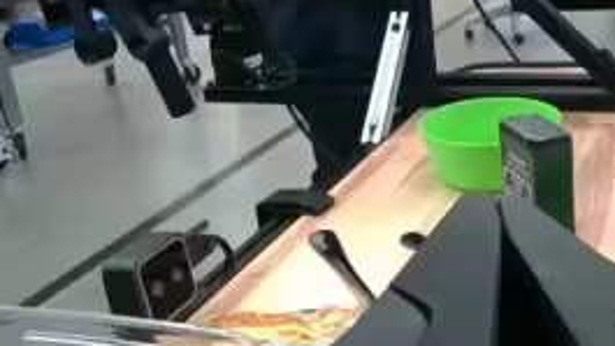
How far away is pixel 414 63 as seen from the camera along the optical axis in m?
0.811

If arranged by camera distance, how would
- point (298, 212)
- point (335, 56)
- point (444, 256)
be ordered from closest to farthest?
1. point (444, 256)
2. point (298, 212)
3. point (335, 56)

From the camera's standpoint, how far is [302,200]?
2.035ft

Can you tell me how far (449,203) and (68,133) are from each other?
3.452 metres

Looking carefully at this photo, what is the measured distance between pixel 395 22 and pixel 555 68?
203 mm

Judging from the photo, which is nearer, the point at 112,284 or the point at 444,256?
the point at 444,256

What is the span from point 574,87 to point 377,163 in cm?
25.0

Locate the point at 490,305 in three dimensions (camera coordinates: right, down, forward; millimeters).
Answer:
(17, 13, 71)

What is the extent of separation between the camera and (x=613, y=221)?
0.518 meters

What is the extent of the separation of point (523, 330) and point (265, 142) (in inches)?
128.03

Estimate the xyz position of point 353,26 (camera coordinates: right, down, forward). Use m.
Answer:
(0.057, -0.176, 0.898)

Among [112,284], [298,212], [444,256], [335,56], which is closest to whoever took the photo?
[444,256]

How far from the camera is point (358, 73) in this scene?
0.901m

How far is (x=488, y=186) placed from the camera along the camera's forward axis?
1.936ft

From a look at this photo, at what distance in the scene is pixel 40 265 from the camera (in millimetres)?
2565

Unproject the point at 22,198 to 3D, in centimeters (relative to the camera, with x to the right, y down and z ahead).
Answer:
(-107.3, 8.7, 311.7)

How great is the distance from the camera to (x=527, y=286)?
8.0cm

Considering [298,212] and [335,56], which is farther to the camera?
[335,56]

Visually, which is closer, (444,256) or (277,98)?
(444,256)

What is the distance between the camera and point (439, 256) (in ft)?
0.269

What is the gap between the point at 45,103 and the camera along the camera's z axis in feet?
14.431

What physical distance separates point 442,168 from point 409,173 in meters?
0.048

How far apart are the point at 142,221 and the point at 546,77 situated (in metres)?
2.126
